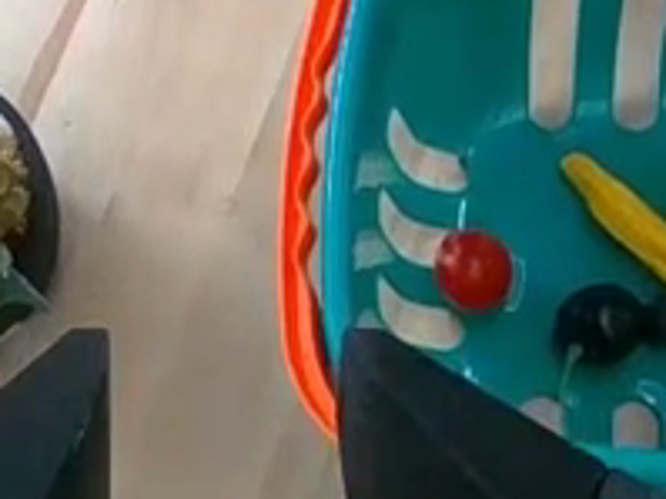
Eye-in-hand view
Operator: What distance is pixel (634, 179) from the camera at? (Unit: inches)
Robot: Around 14.6 in.
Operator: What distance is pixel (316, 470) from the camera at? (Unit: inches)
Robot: Around 14.0 in.
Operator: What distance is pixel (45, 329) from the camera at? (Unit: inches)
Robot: Around 15.1 in.
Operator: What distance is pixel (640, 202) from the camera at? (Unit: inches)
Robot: Around 14.2 in.
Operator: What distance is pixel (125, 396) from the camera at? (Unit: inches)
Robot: Around 14.6 in.
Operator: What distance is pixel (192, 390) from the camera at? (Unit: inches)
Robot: Around 14.5 in.
